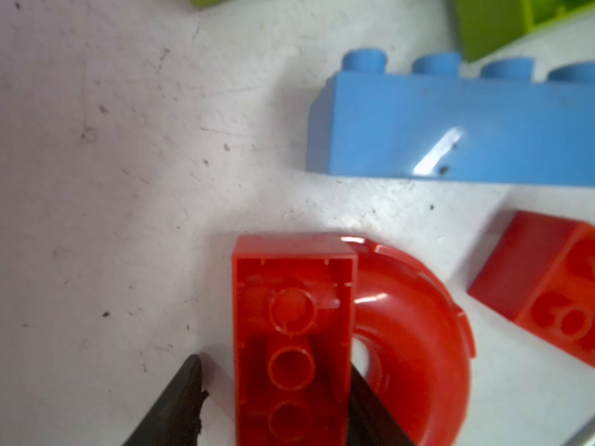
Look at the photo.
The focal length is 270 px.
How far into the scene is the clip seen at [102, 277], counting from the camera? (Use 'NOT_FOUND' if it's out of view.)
NOT_FOUND
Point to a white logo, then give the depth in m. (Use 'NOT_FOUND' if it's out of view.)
NOT_FOUND
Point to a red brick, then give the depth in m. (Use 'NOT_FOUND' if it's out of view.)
[577, 299], 0.081 m
